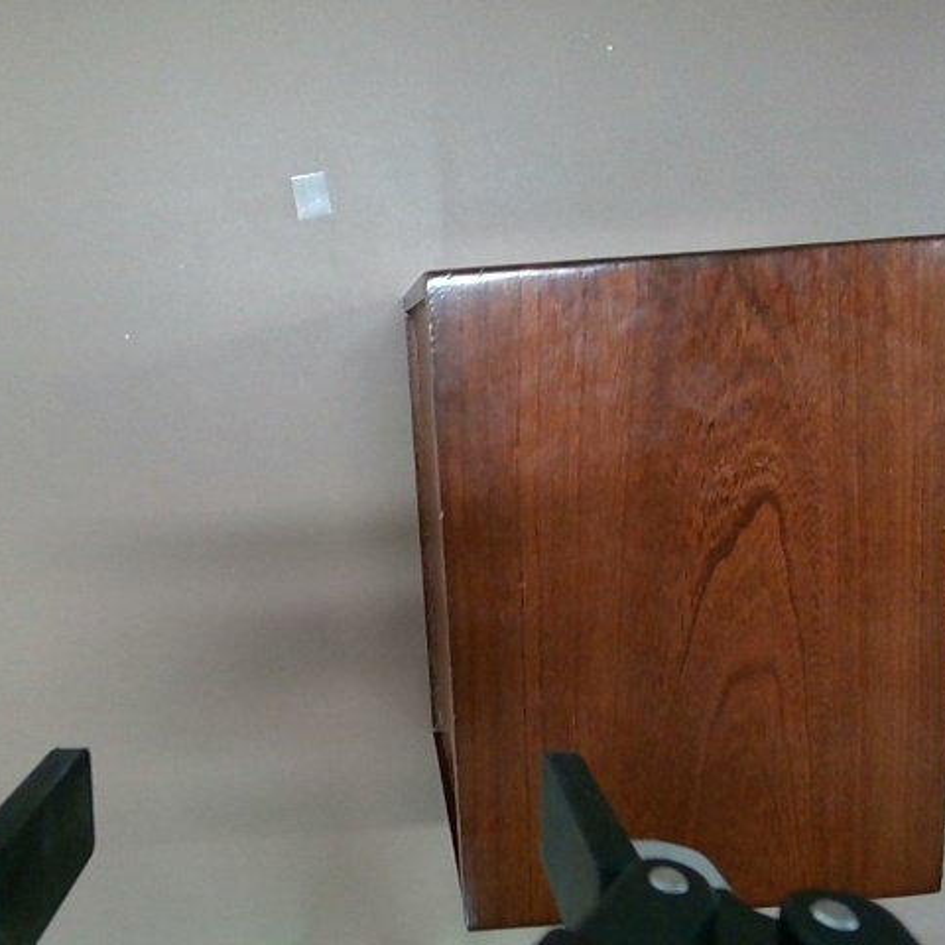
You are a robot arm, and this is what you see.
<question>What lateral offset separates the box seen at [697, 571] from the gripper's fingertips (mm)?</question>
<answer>171 millimetres right</answer>
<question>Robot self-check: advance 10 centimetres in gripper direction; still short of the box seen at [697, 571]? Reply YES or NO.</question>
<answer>YES</answer>
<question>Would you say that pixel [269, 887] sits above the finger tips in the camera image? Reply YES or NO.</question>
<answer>NO</answer>
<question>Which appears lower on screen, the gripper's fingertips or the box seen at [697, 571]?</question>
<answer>the gripper's fingertips</answer>
